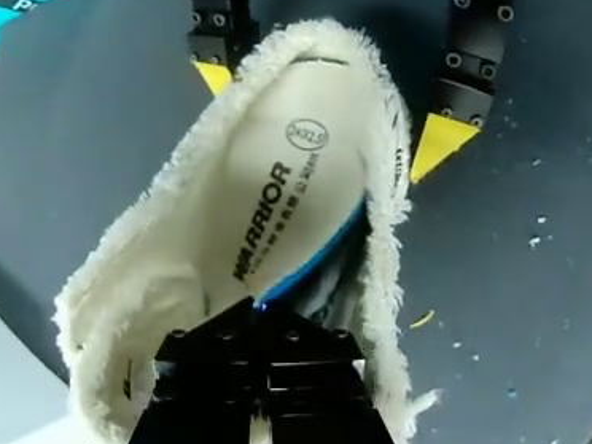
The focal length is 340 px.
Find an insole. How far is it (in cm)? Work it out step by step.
Location: (288, 179)
Endpoints: (214, 177), (364, 195)
Size in pixels = √((364 − 214)² + (195 − 177)²) = 151 px
Real size ≈ 5.0 cm
Depth = focal length × real size ÷ size in pixels = 340 × 5.0 ÷ 151 = 11.3 cm
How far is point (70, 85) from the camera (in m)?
0.24
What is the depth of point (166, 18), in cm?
19.6
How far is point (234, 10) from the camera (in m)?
0.12
